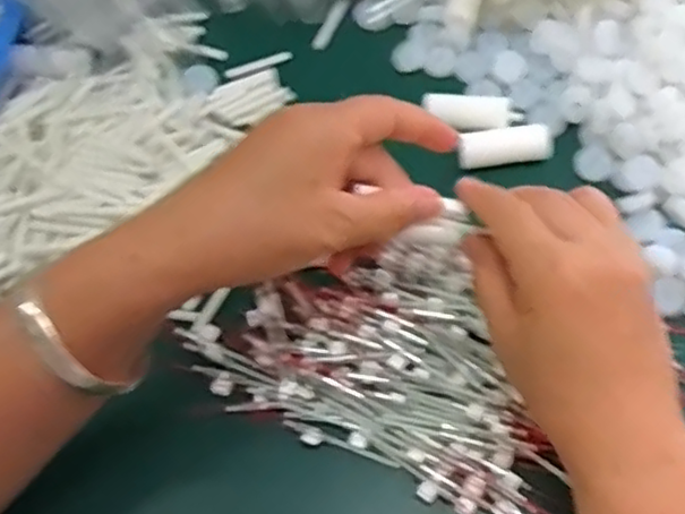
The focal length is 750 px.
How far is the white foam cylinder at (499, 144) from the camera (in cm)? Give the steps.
Edges: (456, 154), (553, 140)
Actual size: about 5.6 cm
Size in pixels = sqrt((553 - 456)^2 + (154 - 140)^2) = 98 px
Depth = focal length * actual size / size in pixels = 750 * 5.6 / 98 = 42.9 cm
